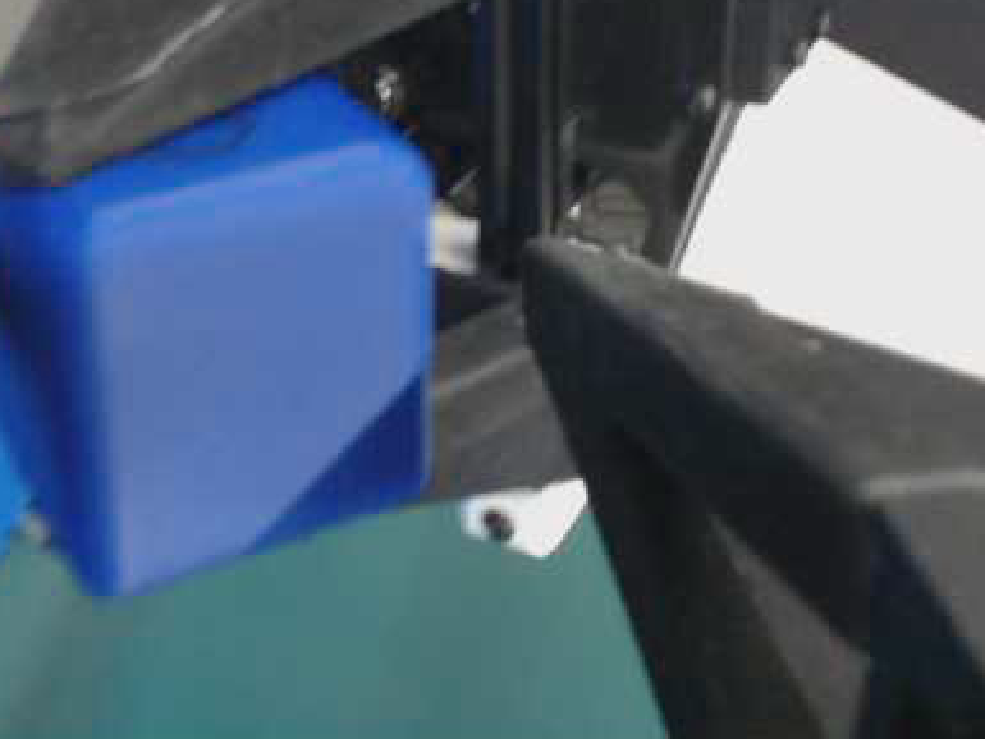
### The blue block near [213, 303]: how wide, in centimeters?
4.0 cm

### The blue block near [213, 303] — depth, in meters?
Maybe 0.148 m.

